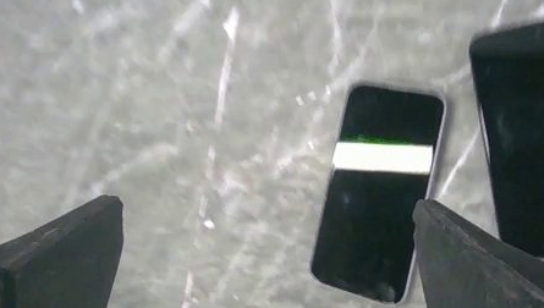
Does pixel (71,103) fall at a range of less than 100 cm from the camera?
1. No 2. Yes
2
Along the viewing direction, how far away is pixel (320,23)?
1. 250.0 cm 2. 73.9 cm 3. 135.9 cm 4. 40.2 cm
4
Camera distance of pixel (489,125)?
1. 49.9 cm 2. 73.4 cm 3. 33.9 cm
3
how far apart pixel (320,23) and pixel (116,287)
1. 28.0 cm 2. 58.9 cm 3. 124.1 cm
1
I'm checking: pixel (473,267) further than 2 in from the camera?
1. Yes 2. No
1
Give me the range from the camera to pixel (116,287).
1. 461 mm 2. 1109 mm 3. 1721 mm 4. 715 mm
1
